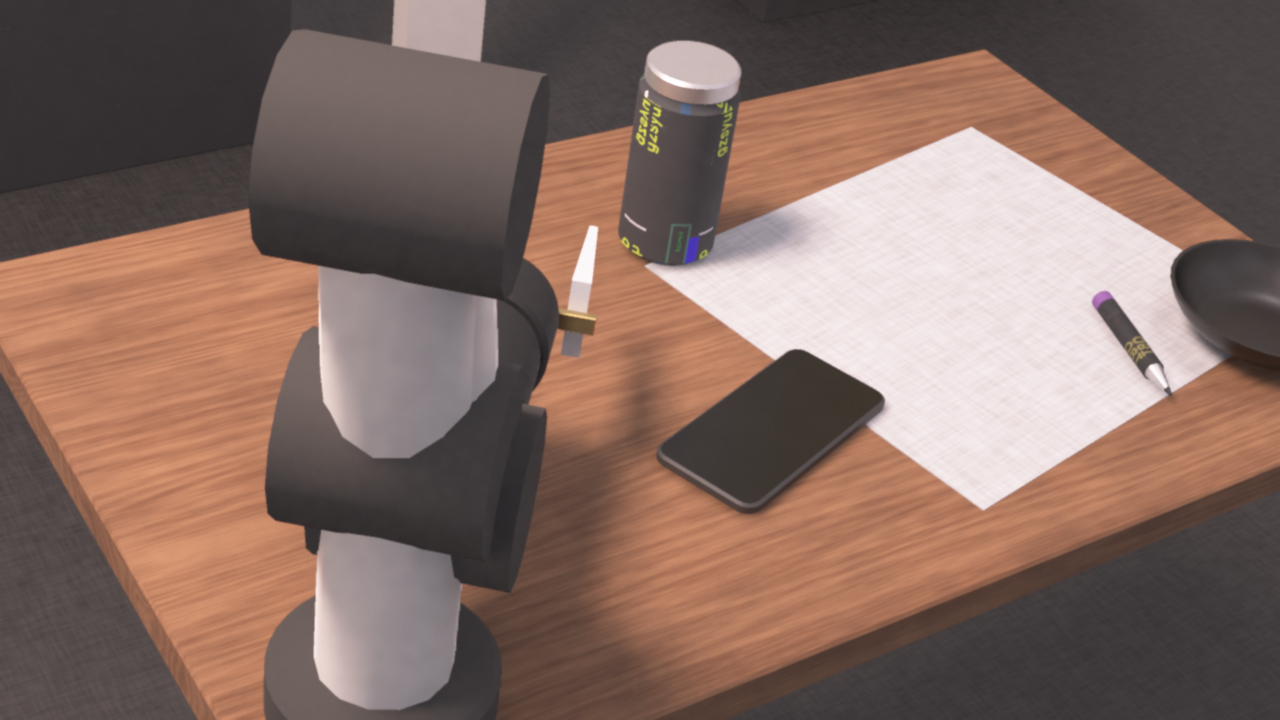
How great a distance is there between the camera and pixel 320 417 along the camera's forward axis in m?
0.81

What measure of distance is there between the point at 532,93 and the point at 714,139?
1.783 ft

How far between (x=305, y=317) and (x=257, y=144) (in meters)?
0.52

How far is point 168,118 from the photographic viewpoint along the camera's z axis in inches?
104.02

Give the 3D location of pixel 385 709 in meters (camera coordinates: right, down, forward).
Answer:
(-0.122, 0.167, 0.904)

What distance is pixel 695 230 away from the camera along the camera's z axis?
127.5 centimetres

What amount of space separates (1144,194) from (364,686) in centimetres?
81.7

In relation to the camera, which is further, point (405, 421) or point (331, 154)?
point (405, 421)

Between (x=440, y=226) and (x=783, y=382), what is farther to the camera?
(x=783, y=382)

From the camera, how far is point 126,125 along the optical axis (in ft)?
8.57

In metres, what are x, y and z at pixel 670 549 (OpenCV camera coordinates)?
(0.017, 0.107, 1.071)

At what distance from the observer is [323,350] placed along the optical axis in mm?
783

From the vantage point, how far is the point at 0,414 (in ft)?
7.26

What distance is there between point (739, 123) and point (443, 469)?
28.31 inches

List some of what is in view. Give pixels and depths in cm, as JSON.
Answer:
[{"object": "marker", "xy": [1131, 339], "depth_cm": 127.3}]

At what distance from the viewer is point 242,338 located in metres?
1.17

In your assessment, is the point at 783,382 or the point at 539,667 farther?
the point at 783,382

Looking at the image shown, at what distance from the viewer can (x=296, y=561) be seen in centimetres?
102.5
